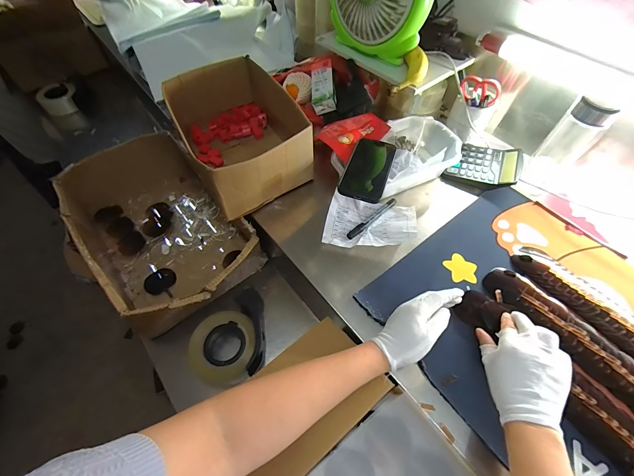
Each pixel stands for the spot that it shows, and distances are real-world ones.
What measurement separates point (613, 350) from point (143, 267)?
0.862m

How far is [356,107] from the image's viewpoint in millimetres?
677

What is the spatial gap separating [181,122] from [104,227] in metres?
0.314

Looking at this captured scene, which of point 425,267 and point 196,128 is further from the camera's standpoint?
point 196,128

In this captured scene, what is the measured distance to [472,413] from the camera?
37.8 centimetres

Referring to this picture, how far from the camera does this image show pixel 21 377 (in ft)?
4.105

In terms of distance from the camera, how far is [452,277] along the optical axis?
1.622ft

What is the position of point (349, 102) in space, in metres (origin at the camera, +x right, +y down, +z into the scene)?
(0.079, -0.327, 0.691)

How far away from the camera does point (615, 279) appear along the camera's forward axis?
48.6 cm

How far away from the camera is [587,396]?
1.234 ft

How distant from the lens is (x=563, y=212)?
1.848 ft

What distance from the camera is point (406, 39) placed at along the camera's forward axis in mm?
579

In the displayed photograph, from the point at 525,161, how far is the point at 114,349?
1.626 meters

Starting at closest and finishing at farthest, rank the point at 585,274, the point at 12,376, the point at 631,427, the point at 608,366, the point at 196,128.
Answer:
the point at 631,427 → the point at 608,366 → the point at 585,274 → the point at 196,128 → the point at 12,376

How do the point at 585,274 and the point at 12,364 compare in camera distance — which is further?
the point at 12,364

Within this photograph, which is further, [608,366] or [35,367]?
[35,367]

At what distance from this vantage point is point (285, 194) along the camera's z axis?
1.965 feet

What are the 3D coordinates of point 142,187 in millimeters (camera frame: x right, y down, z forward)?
(-514, -150, 842)

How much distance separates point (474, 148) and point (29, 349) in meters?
1.941

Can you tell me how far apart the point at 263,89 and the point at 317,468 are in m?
0.724

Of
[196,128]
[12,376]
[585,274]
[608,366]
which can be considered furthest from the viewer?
[12,376]

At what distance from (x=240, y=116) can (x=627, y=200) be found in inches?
33.97

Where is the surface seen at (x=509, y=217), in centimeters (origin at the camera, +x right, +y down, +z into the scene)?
(38.2, -4.1, 56.6)
